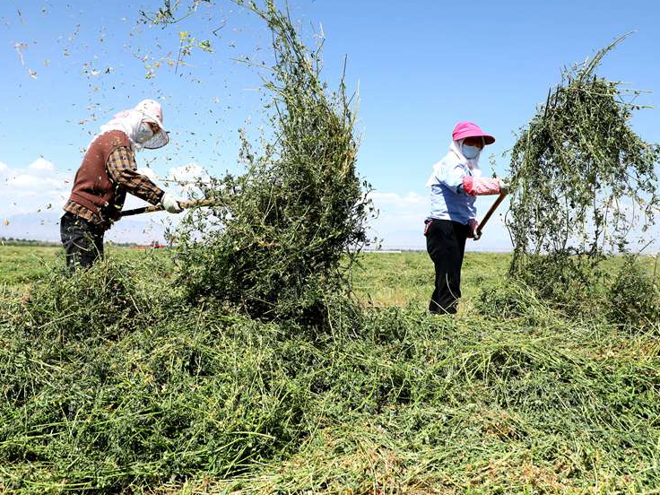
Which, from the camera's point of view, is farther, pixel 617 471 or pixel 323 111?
pixel 323 111

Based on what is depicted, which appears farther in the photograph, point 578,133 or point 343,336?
point 578,133

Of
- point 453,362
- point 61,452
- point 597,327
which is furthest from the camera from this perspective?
point 597,327

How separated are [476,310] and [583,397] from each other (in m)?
1.76

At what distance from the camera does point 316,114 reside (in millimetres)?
4023

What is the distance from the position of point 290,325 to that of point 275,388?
0.74m

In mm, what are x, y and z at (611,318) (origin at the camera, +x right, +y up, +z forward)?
(2330, -592, 4694)

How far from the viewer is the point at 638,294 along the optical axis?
4.69 meters

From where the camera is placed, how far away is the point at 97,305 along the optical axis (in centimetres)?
378

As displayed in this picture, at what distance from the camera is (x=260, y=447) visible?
2.79 metres

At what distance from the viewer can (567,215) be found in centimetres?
485

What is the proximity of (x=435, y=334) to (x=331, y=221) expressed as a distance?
1.09m

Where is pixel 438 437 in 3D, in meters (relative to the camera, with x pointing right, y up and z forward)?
(0.57, -1.00, 2.96)

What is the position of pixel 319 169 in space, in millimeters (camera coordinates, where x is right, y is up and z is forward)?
(-74, 553, 3910)

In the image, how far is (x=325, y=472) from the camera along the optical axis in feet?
8.71

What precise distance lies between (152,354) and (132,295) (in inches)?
32.6

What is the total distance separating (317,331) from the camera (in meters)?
3.92

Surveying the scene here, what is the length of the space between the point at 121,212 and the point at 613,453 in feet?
12.2

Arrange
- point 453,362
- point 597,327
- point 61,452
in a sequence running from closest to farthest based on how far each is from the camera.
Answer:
point 61,452 < point 453,362 < point 597,327

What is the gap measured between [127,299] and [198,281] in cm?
57

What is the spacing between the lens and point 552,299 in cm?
489

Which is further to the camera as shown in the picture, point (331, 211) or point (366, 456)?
point (331, 211)

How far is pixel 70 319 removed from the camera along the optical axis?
3.65 metres
